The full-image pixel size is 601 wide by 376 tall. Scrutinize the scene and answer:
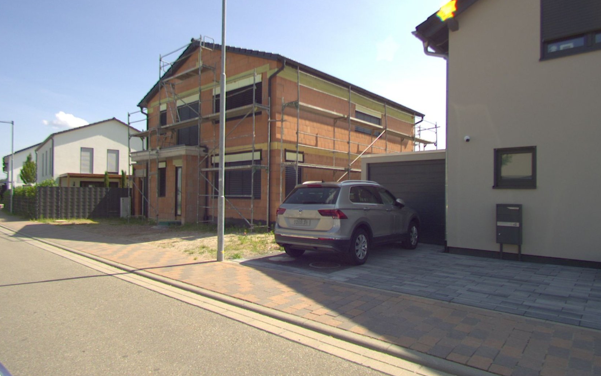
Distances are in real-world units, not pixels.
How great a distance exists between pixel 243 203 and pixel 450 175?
7.27 m

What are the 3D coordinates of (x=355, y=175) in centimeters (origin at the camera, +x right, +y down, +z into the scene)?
(248, -55, 1658)

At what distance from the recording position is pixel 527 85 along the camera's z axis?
7899 millimetres

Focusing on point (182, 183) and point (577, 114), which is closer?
point (577, 114)

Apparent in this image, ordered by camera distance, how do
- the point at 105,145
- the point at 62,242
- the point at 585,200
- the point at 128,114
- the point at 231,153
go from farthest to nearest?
1. the point at 105,145
2. the point at 128,114
3. the point at 231,153
4. the point at 62,242
5. the point at 585,200

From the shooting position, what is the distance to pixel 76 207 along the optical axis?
20.4m

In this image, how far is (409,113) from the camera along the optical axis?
819 inches

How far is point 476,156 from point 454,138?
642 millimetres

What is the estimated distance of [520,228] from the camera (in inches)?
304

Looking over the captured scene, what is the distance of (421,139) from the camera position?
1990 centimetres

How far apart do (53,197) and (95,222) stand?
2560mm

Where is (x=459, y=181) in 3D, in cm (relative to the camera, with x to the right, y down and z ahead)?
(372, -15, 876)

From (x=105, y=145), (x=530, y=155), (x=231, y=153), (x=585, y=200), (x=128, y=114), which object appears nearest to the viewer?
(x=585, y=200)

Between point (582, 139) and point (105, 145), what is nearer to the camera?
point (582, 139)

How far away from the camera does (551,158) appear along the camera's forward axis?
7.63m

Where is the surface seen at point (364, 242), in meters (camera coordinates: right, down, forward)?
(1.23, 1.02, 7.14)

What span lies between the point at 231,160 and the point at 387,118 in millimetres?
8947

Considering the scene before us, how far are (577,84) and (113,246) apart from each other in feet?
37.6

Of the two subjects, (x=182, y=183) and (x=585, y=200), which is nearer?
(x=585, y=200)

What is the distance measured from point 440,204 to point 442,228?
63 cm

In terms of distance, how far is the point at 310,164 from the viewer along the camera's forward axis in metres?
14.1

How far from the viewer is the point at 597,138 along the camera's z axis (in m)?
7.18

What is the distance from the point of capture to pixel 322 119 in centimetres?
1468
